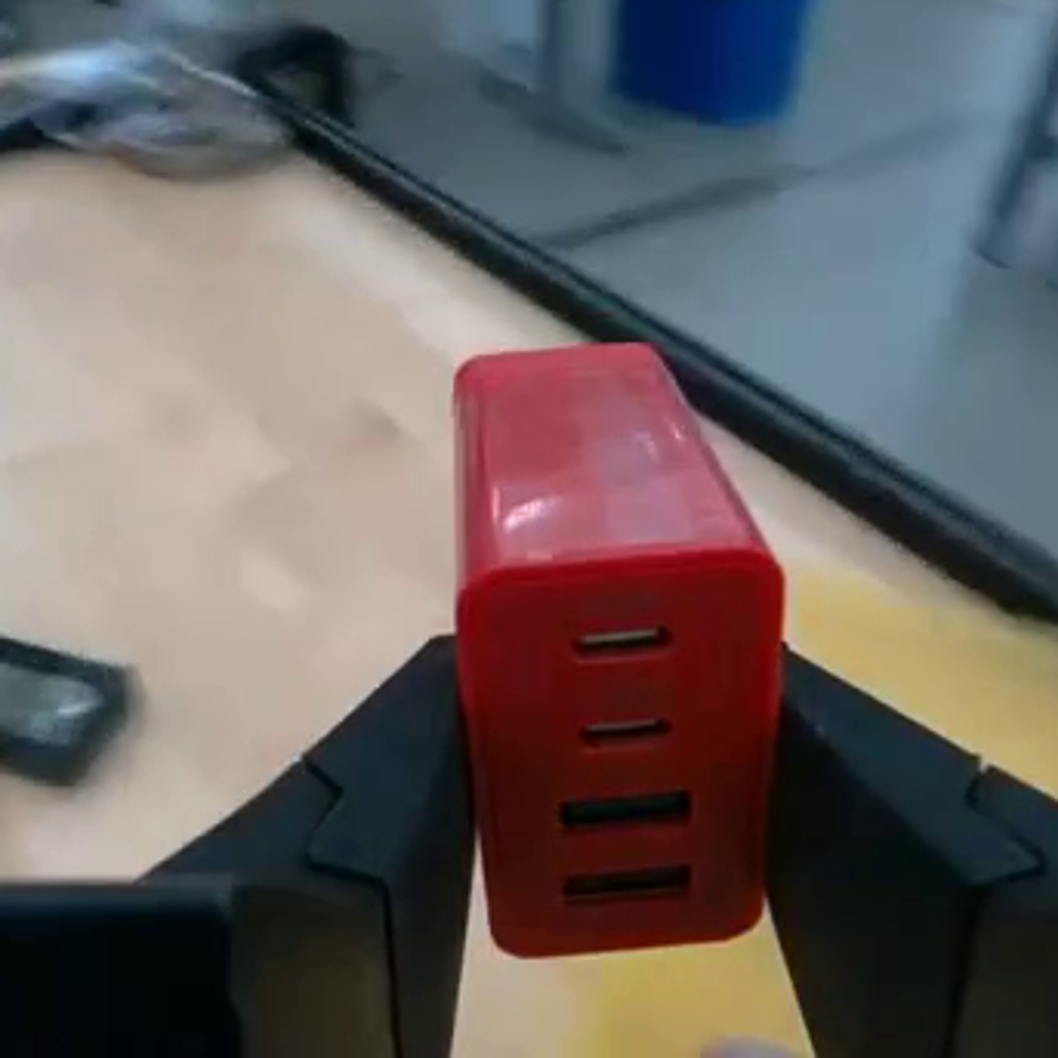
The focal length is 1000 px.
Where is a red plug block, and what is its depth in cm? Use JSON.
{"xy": [621, 581], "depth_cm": 8.1}
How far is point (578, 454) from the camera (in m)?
0.10
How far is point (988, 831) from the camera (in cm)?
6.3
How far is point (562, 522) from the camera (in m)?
0.09
